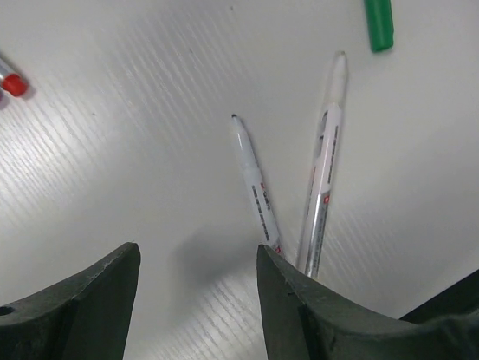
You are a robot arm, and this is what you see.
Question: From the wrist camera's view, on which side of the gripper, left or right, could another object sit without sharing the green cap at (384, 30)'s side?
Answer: Left.

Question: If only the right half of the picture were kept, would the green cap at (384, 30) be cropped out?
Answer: No.

